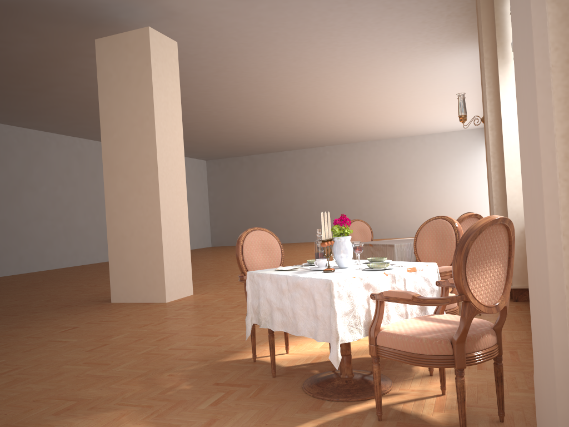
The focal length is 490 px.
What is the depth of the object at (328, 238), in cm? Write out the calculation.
Edge pixels: (326, 212), (328, 272)
True size ≈ 31.9 cm
Size in the image = sqrt((328 - 326)^2 + (272 - 212)^2) = 60 px
Depth = focal length * true size / size in the image = 490 * 31.9 / 60 = 260.5 cm
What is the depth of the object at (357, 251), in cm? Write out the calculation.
Edge pixels: (355, 241), (359, 264)
True size ≈ 13.6 cm
Size in the image = sqrt((359 - 355)^2 + (264 - 241)^2) = 23 px
Depth = focal length * true size / size in the image = 490 * 13.6 / 23 = 289.7 cm
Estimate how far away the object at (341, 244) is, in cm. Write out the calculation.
Edge pixels: (342, 214), (342, 267)
True size ≈ 30.3 cm
Size in the image = 267 - 214 = 53 px
Depth = focal length * true size / size in the image = 490 * 30.3 / 53 = 280.1 cm
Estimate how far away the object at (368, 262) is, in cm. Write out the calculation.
Edge pixels: (363, 262), (392, 261)
True size ≈ 17.2 cm
Size in the image = sqrt((392 - 363)^2 + (262 - 261)^2) = 29 px
Depth = focal length * true size / size in the image = 490 * 17.2 / 29 = 290.6 cm
